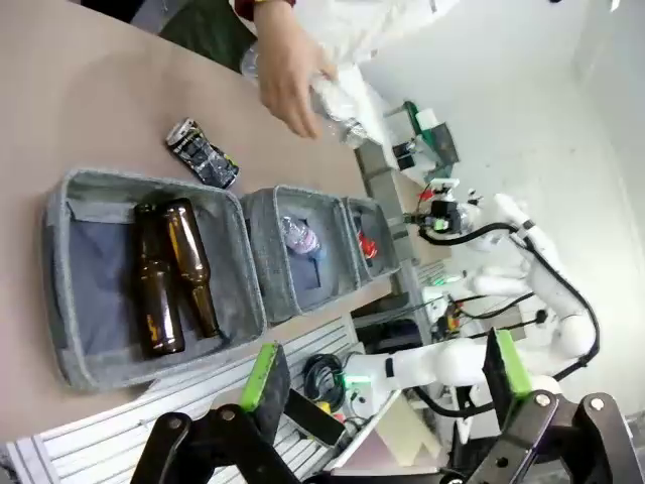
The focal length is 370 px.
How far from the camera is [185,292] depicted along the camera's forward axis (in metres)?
0.48

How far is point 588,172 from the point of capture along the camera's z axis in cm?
284.9

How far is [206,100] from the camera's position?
64.5 cm

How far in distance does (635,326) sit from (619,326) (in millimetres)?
193

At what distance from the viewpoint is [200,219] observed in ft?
1.79

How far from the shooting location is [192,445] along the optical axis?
3.44 inches

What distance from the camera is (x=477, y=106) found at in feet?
11.15

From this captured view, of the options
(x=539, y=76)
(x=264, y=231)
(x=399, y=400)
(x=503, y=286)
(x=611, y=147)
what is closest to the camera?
(x=264, y=231)

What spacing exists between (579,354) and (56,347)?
3.344ft

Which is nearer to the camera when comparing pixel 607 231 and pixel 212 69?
pixel 212 69

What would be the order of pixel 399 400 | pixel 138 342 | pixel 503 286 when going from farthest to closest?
pixel 503 286 → pixel 399 400 → pixel 138 342

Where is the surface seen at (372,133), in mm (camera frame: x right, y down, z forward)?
(236, -544, 1679)

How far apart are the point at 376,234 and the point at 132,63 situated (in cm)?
83.8

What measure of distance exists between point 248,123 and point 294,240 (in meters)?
0.28

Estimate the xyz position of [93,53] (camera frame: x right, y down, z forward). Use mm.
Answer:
(-352, -297, 426)

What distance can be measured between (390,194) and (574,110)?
8.109 feet

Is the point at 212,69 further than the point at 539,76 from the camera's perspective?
No

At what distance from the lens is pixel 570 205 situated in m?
2.97

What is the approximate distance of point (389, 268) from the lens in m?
1.12

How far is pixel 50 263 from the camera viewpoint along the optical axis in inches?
12.12

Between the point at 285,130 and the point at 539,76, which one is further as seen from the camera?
the point at 539,76

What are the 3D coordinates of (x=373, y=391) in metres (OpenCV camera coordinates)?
(0.148, 0.422, 1.008)

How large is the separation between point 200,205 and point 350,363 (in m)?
0.72
